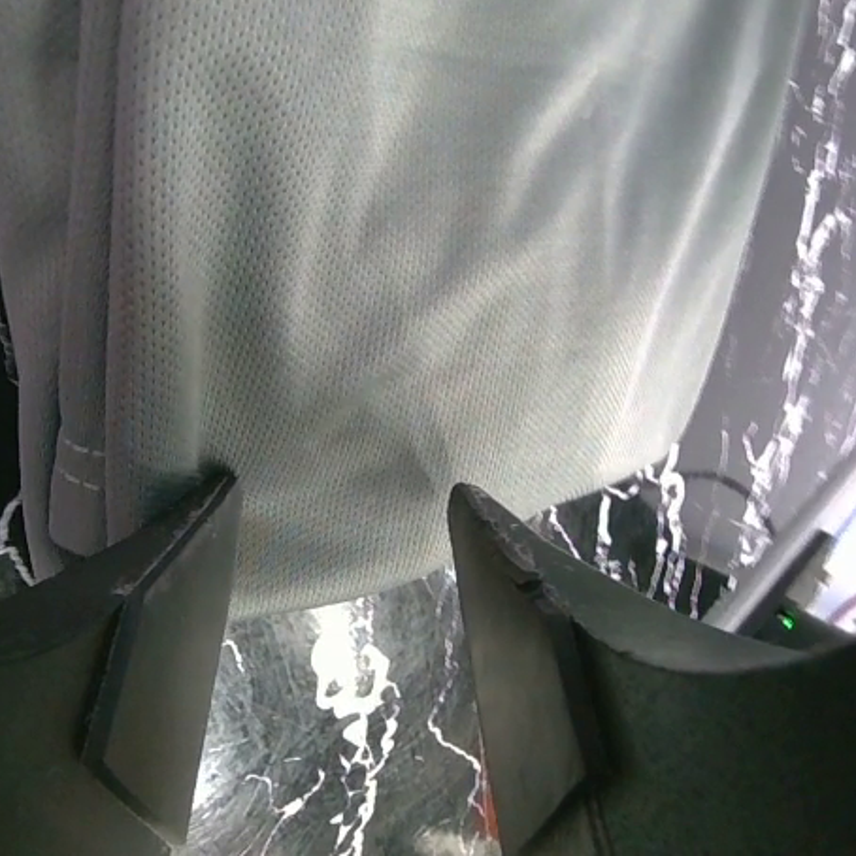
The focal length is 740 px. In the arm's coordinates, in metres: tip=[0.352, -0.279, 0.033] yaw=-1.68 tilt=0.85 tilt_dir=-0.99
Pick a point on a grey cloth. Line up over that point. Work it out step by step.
Grey cloth: pixel (370, 232)
Going straight down, the gripper lands at: (321, 495)
Offset right in the picture ≈ 0.014 m
Offset up in the picture ≈ 0.052 m
Picture right, in the arm's axes = (cos(yaw), sin(yaw)) = (cos(-1.68), sin(-1.68)) = (-0.109, -0.994)
Picture up, in the arm's axes = (-sin(yaw), cos(yaw)) = (0.994, -0.109)
Move = offset right × picture right + offset up × picture up = 0.014 × (-0.109, -0.994) + 0.052 × (0.994, -0.109) = (0.050, -0.020) m
Goal = tip + move = (0.352, -0.279) + (0.050, -0.020) = (0.402, -0.299) m
Length of the move = √(0.050² + (-0.020)²) = 0.054 m
Lined up before moving (within 0.02 m)? 0.054 ≥ 0.02, so no
